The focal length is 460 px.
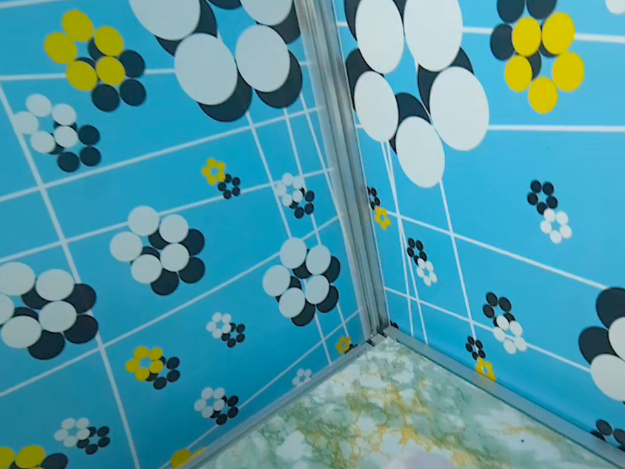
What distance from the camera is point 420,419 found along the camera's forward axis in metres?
0.590

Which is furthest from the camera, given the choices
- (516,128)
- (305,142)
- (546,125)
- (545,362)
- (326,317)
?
(326,317)

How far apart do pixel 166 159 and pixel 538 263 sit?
476mm

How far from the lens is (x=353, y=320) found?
838mm

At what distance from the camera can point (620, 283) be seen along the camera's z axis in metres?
0.428

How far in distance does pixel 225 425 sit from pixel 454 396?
36.3 cm

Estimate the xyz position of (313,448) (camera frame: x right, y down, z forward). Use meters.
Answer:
(0.007, 0.266, 0.602)

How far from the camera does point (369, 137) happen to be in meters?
0.701

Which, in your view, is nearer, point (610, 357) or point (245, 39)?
point (610, 357)

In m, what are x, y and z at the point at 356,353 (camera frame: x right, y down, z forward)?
(0.082, 0.191, 0.776)

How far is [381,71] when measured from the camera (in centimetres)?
63.3

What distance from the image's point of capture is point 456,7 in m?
0.499

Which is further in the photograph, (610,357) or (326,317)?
(326,317)

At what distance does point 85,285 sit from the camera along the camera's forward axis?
0.610m

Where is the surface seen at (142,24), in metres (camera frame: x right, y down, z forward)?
(-0.187, -0.225, 0.590)

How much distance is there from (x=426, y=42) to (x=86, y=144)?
1.336ft

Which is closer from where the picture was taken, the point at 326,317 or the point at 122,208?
the point at 122,208

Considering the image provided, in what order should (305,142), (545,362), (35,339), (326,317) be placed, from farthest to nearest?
1. (326,317)
2. (305,142)
3. (35,339)
4. (545,362)

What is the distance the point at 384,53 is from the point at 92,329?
0.495 meters

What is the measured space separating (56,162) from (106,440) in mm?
340

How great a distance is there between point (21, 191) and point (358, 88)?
0.427 metres

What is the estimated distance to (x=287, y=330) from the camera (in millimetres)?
771

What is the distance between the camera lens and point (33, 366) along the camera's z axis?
59.7 cm
